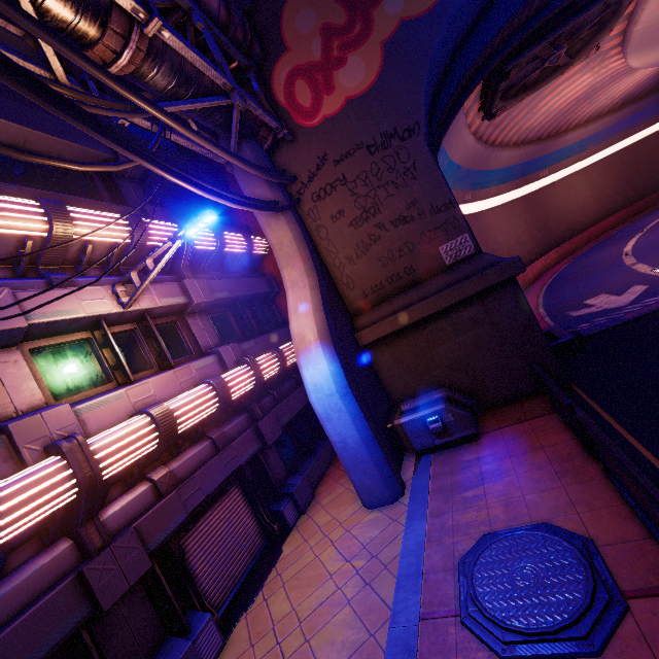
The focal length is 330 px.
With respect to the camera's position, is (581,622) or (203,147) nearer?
(581,622)

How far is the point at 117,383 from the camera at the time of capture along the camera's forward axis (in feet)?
23.9

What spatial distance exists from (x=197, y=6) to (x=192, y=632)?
13.8 metres

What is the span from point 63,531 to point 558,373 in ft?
38.9

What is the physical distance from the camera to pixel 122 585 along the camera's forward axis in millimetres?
5285

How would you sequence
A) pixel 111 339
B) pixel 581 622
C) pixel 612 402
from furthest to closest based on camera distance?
pixel 612 402 > pixel 111 339 > pixel 581 622

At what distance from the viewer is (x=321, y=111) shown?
35.4ft

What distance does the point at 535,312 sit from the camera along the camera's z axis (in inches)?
739

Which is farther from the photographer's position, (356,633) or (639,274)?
(639,274)

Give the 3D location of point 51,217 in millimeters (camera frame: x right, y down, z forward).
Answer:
(-5418, -2181, 6434)

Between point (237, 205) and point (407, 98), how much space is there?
21.7 ft

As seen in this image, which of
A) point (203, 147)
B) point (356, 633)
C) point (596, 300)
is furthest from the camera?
point (596, 300)

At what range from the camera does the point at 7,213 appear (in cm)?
584

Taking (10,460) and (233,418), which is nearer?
(10,460)

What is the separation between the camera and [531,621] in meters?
4.14

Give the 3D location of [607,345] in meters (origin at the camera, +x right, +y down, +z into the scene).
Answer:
(9.24, 0.53, 10.97)

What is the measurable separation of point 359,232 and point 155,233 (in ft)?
20.1

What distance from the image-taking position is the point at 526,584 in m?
4.60

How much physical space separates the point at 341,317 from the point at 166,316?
16.9 feet

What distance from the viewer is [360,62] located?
10.1 meters

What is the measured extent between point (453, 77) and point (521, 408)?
37.3 ft

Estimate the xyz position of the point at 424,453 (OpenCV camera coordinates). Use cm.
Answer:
(274, 357, 949)

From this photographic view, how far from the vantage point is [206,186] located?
642 cm
